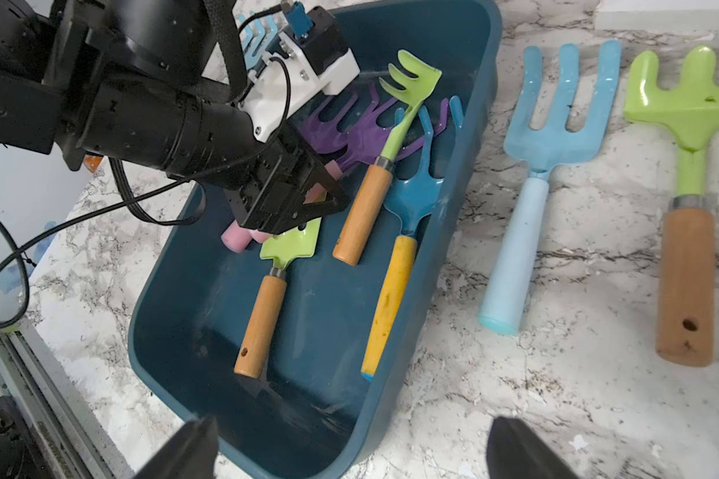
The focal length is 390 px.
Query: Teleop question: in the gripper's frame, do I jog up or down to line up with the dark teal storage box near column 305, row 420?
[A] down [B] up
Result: [A]
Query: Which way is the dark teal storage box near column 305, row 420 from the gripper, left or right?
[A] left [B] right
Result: [A]
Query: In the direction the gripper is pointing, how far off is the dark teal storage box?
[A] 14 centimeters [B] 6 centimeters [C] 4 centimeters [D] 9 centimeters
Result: [A]
